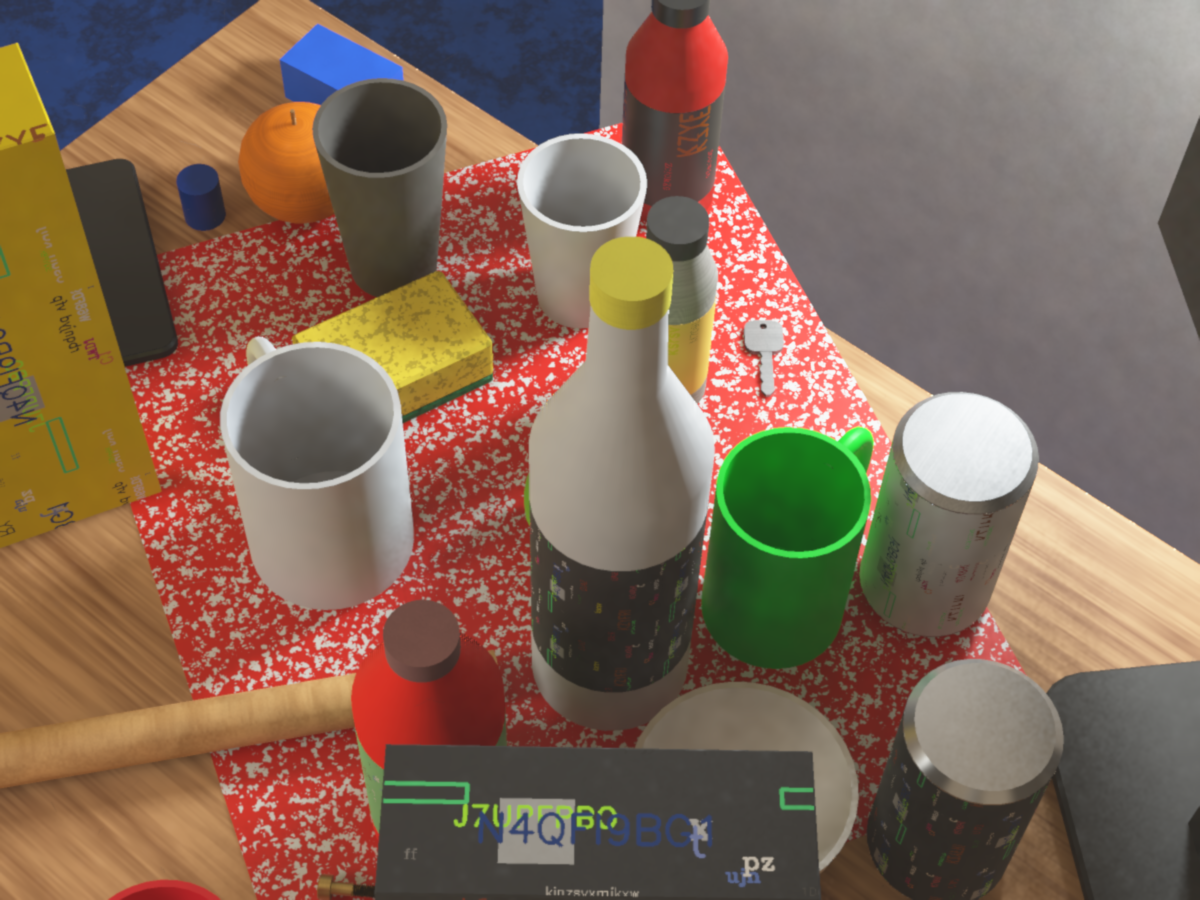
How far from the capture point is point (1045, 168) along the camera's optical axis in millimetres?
1388

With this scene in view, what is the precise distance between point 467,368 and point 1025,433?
29.7 cm

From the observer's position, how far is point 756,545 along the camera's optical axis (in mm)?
880

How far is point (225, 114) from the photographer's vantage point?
1.161 m

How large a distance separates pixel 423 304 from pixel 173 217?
174 mm

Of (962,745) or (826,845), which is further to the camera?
(826,845)

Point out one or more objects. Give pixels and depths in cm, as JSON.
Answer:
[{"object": "cup", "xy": [579, 198], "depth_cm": 106.3}, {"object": "key", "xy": [764, 348], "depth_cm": 106.9}]

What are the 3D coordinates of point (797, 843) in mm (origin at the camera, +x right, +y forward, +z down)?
(70, 700, 139)

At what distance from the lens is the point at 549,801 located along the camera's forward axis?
0.707 m

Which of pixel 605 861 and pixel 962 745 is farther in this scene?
pixel 962 745

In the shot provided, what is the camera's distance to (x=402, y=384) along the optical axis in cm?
101.4

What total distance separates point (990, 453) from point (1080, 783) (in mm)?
164

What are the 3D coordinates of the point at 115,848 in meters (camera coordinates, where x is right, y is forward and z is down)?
(-0.221, 0.907, 0.182)

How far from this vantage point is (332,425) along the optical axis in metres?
0.984

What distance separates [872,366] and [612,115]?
2.237 feet

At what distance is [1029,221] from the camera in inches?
56.51

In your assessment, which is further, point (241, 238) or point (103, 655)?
point (241, 238)

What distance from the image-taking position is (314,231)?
3.648 ft
